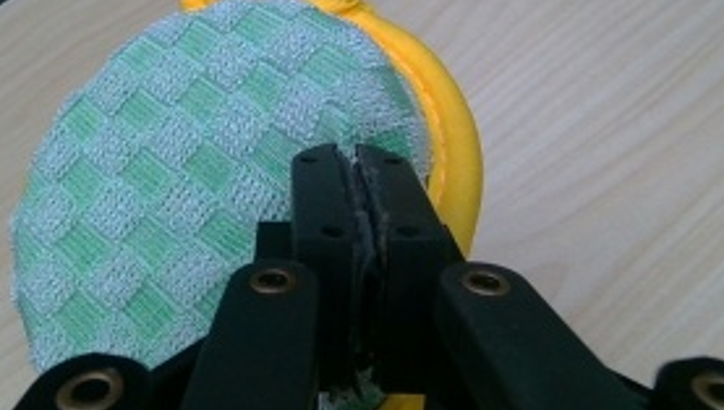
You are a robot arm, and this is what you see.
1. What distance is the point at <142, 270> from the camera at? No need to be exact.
11 centimetres
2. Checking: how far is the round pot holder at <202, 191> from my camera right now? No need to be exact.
12 centimetres
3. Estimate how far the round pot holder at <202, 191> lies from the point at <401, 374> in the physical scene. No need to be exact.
6 centimetres
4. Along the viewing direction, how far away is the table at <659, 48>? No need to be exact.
26 centimetres
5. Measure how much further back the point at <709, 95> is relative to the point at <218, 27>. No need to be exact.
11 centimetres
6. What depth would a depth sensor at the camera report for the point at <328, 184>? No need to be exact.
9 centimetres
